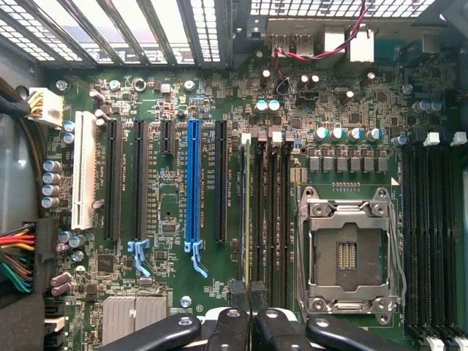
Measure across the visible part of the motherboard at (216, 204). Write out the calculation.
Real size ~ 31.6 cm
Edge pixels: (48, 208), (459, 199)
Size in pixels = sqrt((459 - 48)**2 + (208 - 199)**2) = 411 px
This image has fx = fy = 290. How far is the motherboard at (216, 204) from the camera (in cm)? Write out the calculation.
Distance from the camera = focal length * real size / size in pixels = 290 * 31.6 / 411 = 22.3 cm
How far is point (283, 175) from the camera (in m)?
0.219
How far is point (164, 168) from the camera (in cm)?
22.1
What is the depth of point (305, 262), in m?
0.216
